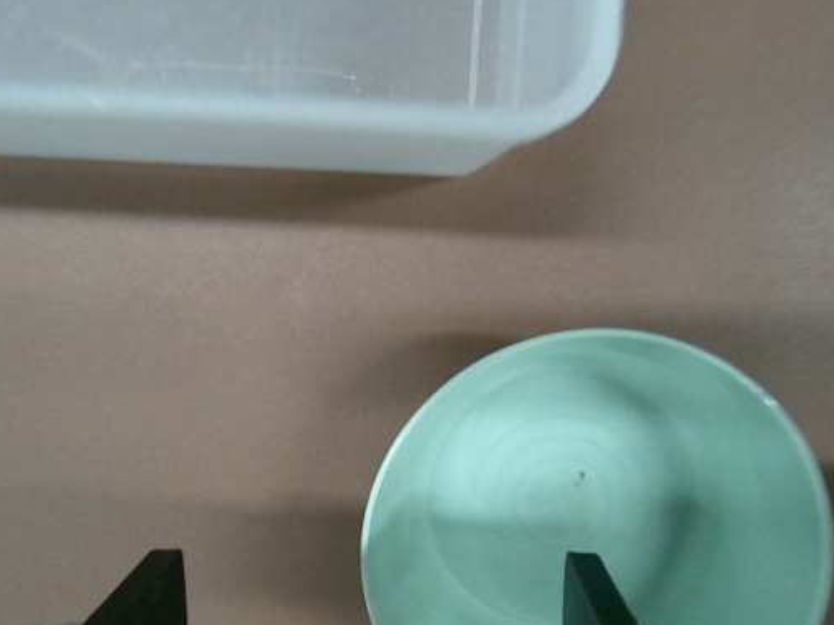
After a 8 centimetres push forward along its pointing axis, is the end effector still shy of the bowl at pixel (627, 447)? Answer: no
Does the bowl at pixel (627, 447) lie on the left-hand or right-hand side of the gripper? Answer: right
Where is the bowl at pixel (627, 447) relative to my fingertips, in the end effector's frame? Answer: 7.8 centimetres right, 2.6 centimetres up, 4.5 centimetres forward
